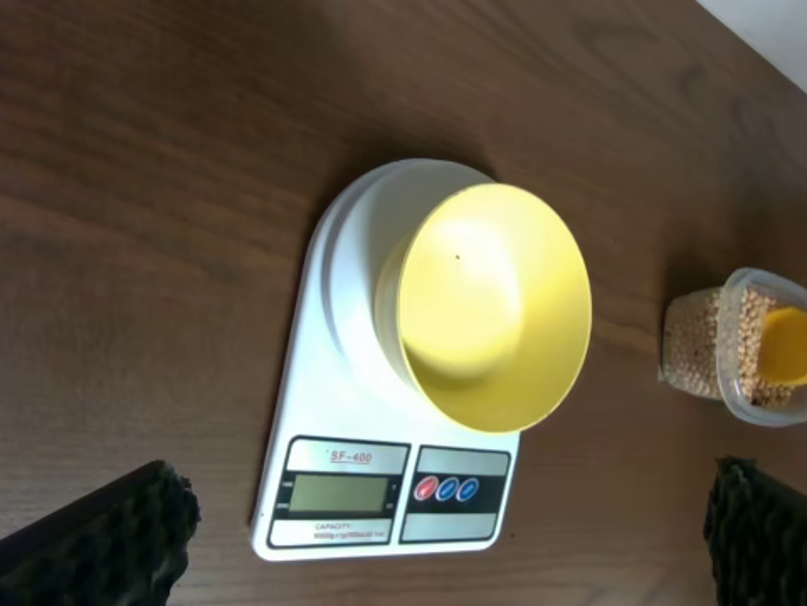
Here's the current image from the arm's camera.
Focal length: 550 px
How far should the end effector advance along its axis to be level with the white scale at (x=387, y=482)? Roughly is fine. Tell me briefly. -> The white scale at (x=387, y=482): 15 cm.
Is the fingertip distance to the pale yellow bowl at (x=483, y=287) shorter than 40 cm? Return a boolean. -> True
How far forward of the tool tip is the bright yellow scoop at (x=797, y=354), along the tool axis? Roughly is fine. Tell me briefly. -> About 31 cm.
